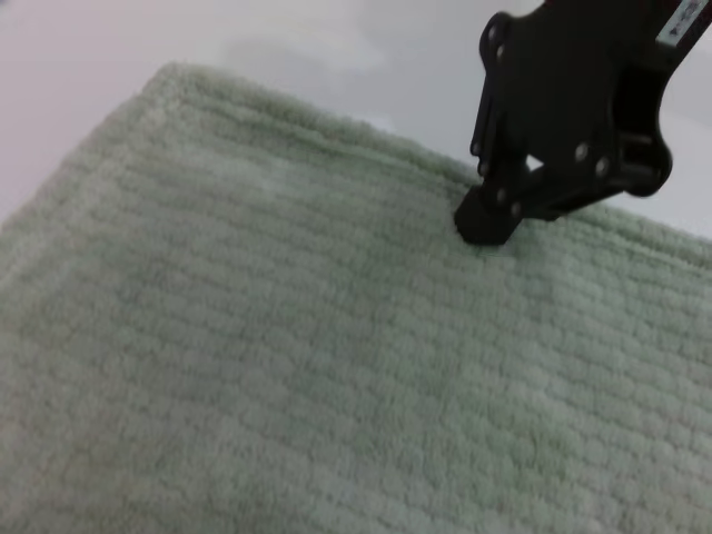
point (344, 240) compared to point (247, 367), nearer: Point (247, 367).
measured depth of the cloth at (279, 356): 23.4 cm.
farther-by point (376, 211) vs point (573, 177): 6.3 cm.
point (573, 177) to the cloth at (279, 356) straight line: 11.3 cm.
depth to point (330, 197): 27.9 cm.
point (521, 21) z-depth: 23.5 cm.
